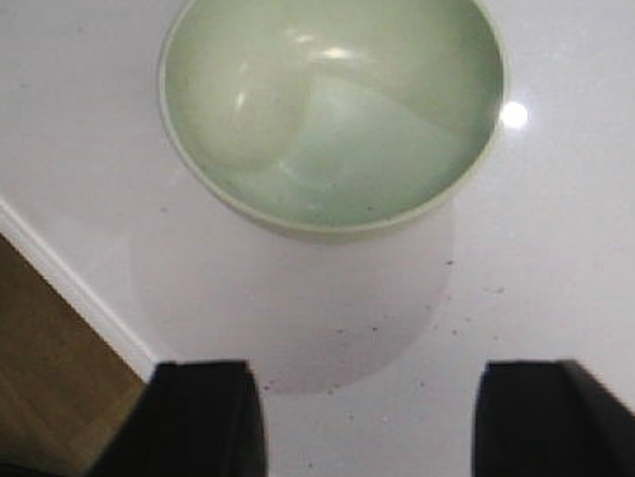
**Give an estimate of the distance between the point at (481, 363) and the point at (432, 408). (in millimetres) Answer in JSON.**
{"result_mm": 27}

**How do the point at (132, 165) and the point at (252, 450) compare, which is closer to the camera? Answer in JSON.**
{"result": "point at (252, 450)"}

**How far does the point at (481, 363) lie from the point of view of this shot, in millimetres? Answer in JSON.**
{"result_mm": 341}

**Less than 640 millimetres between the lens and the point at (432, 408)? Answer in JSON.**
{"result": true}

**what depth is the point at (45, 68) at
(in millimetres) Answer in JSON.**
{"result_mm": 396}

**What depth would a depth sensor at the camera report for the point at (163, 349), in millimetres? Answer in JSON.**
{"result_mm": 346}

